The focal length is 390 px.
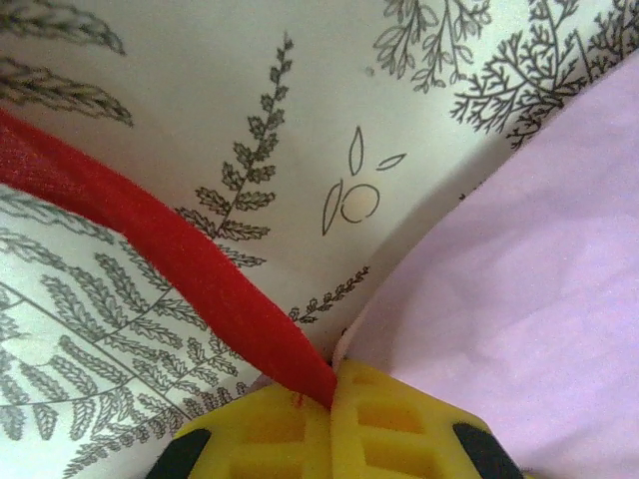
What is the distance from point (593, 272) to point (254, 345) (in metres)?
0.079

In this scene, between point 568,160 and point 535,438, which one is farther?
point 535,438

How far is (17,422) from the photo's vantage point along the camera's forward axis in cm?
7.0

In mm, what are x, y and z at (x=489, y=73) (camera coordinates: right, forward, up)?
(26, 60, 26)

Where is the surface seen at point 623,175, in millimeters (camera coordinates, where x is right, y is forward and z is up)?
(60, 76, 13)

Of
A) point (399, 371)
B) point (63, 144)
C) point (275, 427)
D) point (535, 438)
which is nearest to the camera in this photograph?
point (63, 144)

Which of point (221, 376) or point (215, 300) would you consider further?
point (221, 376)

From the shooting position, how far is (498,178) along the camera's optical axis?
0.236 ft

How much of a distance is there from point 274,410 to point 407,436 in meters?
0.025

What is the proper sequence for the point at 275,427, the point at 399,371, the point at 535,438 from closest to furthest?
the point at 275,427, the point at 399,371, the point at 535,438

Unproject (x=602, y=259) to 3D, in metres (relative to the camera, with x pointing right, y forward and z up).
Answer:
(0.064, 0.088, -0.005)

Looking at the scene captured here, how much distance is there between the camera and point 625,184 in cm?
7.7

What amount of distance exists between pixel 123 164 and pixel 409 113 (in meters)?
0.041

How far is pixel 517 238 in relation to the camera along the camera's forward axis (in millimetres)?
80

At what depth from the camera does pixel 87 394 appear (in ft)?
0.234

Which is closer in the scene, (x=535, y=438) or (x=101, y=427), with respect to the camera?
(x=101, y=427)

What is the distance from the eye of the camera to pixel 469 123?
64 mm

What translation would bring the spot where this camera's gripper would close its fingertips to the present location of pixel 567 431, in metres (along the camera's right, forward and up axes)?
(0.073, 0.024, -0.024)

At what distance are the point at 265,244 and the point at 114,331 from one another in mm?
29

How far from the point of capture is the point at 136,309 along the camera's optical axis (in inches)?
2.51

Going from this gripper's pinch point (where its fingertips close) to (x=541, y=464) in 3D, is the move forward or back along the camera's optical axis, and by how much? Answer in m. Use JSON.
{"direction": "forward", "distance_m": 0.031}

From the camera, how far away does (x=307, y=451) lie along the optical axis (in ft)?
0.189

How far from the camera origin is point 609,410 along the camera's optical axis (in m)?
0.116

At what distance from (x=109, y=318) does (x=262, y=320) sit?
0.026 meters

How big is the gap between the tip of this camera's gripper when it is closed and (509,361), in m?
0.046

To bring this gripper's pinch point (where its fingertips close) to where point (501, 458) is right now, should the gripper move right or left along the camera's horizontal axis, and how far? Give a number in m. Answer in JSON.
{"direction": "right", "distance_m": 0.023}

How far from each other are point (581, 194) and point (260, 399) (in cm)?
7.5
